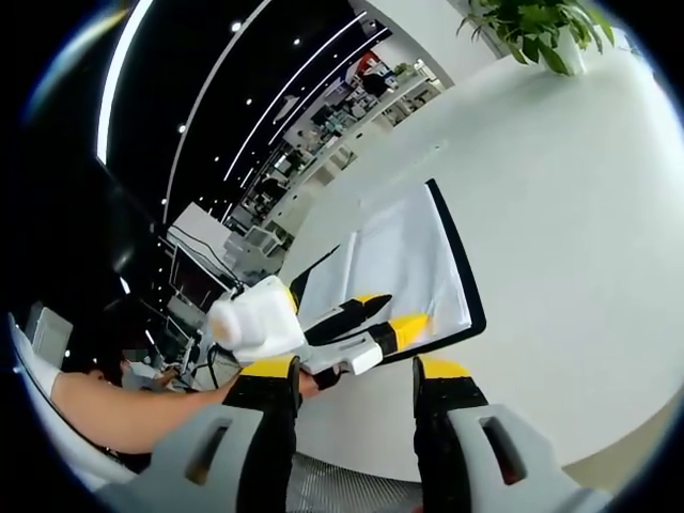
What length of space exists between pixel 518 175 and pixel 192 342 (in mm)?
1743

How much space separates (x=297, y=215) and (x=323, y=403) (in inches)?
110.95

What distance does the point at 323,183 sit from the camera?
308.1 cm

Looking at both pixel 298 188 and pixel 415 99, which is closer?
pixel 298 188

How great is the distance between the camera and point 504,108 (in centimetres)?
33.2

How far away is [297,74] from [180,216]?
4.018 metres

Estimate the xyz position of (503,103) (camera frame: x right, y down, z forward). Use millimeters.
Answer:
(366, -380, 346)

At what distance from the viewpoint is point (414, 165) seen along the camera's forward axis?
509 millimetres

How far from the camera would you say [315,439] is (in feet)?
0.755

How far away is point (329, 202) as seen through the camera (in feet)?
2.996

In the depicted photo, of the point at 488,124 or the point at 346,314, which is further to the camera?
the point at 488,124

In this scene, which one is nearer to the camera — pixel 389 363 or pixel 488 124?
pixel 389 363

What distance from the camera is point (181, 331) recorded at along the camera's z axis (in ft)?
3.816

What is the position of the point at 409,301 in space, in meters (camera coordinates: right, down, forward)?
(0.069, 0.048, 0.258)

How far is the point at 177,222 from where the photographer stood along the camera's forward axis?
358.0 cm

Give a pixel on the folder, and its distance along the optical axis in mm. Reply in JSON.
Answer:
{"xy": [401, 251], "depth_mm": 334}

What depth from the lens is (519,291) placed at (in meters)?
0.165
